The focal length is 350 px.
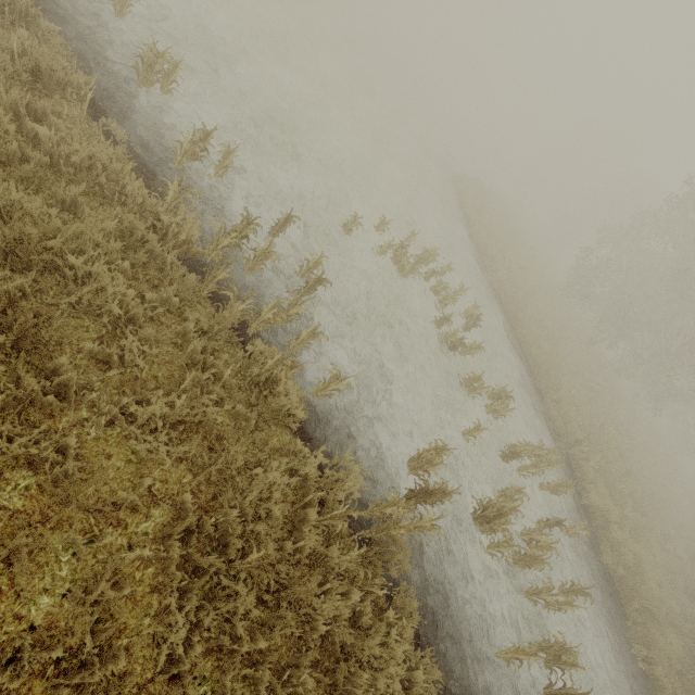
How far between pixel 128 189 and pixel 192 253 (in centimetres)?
99

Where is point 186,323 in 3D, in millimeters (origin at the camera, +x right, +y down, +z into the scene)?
(-1862, -282, 4012)

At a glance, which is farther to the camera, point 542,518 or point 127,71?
point 542,518

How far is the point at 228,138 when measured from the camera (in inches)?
281

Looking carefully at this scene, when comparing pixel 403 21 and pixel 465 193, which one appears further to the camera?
pixel 403 21

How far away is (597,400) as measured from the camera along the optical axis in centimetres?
1836

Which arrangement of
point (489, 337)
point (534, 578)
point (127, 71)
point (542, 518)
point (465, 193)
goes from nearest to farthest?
1. point (127, 71)
2. point (534, 578)
3. point (542, 518)
4. point (489, 337)
5. point (465, 193)

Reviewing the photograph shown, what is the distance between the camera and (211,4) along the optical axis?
977 centimetres

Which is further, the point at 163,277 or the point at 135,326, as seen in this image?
the point at 163,277

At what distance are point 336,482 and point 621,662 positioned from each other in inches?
362

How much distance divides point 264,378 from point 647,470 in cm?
2439

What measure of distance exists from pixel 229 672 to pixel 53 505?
6.51 feet

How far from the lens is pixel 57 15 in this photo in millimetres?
5199

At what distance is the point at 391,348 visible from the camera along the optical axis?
7832 millimetres

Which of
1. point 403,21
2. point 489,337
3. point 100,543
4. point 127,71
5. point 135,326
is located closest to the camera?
point 100,543

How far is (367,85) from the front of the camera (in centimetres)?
1858

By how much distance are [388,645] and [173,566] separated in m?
2.62

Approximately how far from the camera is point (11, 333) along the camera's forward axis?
2.75m

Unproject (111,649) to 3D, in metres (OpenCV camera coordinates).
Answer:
(-1.76, 2.25, 2.58)

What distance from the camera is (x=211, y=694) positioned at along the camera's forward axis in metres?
2.88

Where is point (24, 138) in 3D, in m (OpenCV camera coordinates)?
(-3.45, -2.23, 3.71)

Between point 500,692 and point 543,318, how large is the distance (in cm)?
1780

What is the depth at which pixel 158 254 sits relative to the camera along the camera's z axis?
4336 millimetres
